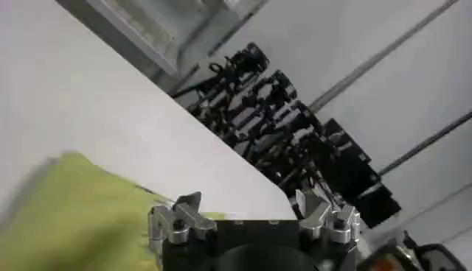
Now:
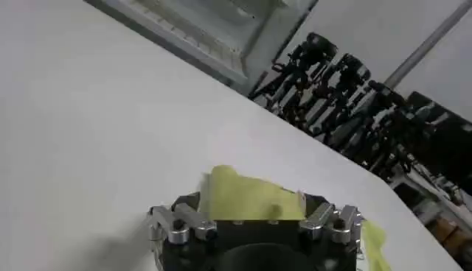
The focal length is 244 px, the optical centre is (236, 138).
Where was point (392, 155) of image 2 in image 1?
[304, 170]
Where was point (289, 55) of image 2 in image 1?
[226, 58]
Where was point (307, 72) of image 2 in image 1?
[240, 78]
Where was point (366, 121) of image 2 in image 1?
[287, 136]
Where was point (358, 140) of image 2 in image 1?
[278, 152]
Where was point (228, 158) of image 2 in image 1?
[100, 146]
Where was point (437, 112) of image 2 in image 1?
[345, 139]
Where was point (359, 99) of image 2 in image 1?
[285, 115]
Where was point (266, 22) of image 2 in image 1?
[210, 19]
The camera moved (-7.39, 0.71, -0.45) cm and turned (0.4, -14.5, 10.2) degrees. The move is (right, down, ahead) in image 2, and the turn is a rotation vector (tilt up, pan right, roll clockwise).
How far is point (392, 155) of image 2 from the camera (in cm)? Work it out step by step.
Same point in image 1: (304, 170)
Lens distortion: small
Without the rotation = (304, 170) rotated by (-0.4, 14.5, -10.2) degrees = (383, 156)
Parallax in x = 383 - 392 = -9 px, too small to triangulate
Depth ~ 146.2 cm
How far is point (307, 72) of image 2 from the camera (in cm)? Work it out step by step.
Same point in image 1: (240, 78)
Lens distortion: small
Without the rotation = (240, 78) rotated by (-0.4, 14.5, -10.2) degrees = (292, 73)
Parallax in x = 292 - 307 = -15 px
Pixels from centre = 292 - 236 = 56 px
Depth = (focal length * move right - pixels from centre * move ahead) / parallax = (244 * (-7.39) - 56 * (-0.45)) / (-15) = (-1803.16 - (-25.2)) / (-15) = -1777.96 / (-15) = 118.5 cm
